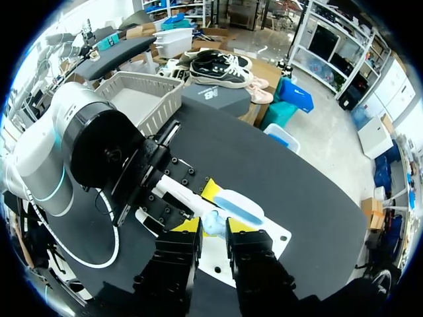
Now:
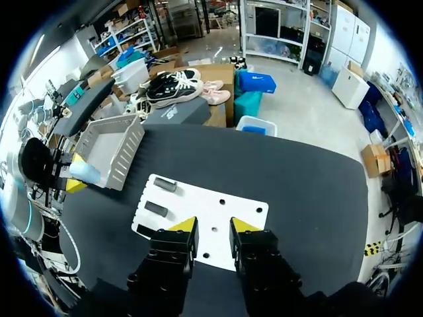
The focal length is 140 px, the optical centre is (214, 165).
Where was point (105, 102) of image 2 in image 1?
[137, 57]
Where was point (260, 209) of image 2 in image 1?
[285, 238]
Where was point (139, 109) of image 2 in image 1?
[174, 76]
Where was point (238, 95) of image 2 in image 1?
[275, 101]
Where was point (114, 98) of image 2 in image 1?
[149, 57]
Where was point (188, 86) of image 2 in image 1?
[238, 74]
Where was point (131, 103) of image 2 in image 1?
[166, 67]
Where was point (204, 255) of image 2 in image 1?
[216, 269]
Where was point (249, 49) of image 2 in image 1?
[295, 60]
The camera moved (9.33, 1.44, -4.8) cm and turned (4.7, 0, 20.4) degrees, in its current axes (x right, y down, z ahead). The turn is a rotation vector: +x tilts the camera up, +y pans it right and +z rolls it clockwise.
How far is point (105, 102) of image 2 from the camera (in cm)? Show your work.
Same point in image 1: (137, 57)
Lens distortion: too large to triangulate
Depth by eye: about 157.3 cm
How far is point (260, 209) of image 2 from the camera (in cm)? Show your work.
Same point in image 1: (285, 238)
Lens distortion: too large to triangulate
Depth by eye: about 27.1 cm
